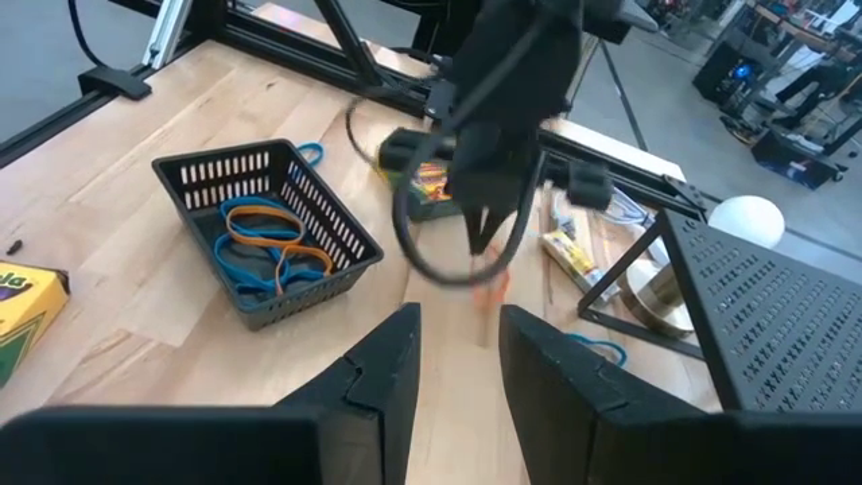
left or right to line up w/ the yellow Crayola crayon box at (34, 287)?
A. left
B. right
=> A. left
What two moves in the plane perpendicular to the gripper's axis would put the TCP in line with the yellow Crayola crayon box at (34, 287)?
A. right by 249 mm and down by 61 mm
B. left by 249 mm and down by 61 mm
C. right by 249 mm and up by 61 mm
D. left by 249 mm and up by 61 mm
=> B. left by 249 mm and down by 61 mm
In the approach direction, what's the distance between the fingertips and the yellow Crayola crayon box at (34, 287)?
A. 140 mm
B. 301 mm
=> A. 140 mm
